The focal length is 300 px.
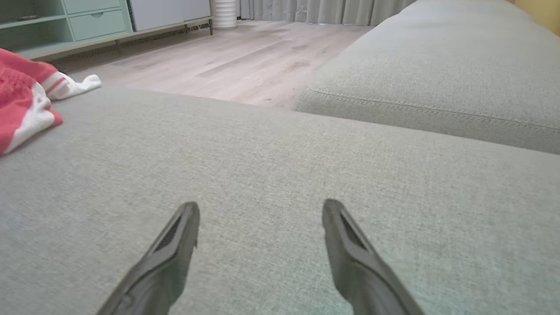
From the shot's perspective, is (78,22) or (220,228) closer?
(220,228)

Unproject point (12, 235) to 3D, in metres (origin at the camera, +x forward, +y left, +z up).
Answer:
(0.151, 0.148, -0.042)

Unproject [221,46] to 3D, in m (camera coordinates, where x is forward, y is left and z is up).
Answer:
(2.570, 0.488, 0.910)

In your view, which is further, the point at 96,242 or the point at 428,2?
the point at 428,2

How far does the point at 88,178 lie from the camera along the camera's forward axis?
19.8 centimetres

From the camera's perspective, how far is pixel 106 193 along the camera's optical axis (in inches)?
7.19

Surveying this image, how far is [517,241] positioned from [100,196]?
0.231 m

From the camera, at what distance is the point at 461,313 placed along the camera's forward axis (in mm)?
118

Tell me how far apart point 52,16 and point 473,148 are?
2242 millimetres

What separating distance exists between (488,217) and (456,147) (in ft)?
0.330

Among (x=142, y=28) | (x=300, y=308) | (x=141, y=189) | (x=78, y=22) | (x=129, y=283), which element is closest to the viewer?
(x=129, y=283)

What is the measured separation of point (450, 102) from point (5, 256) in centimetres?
51.6

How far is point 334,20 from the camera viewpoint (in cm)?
359.7

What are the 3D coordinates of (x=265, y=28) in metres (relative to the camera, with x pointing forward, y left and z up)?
(3.370, 0.165, 1.371)

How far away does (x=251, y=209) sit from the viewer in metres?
0.169

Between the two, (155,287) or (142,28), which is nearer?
(155,287)

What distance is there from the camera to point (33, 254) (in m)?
0.140

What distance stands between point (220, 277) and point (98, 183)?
0.118 meters

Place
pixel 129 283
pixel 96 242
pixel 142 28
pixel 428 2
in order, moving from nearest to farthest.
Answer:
1. pixel 129 283
2. pixel 96 242
3. pixel 428 2
4. pixel 142 28

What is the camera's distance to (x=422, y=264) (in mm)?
138

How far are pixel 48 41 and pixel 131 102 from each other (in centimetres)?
204.6

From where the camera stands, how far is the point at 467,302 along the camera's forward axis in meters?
0.122

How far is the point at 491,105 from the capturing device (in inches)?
17.43
